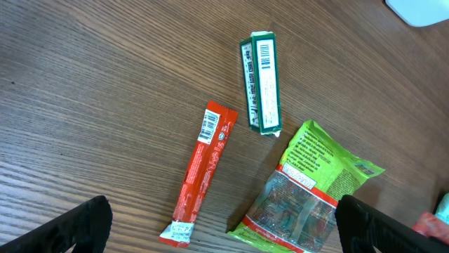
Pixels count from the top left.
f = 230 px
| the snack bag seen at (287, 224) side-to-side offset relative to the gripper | 75 mm right |
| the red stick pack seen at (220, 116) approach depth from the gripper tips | 148 mm |
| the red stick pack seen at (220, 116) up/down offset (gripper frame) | 22 mm down |
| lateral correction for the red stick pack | 5 mm left |
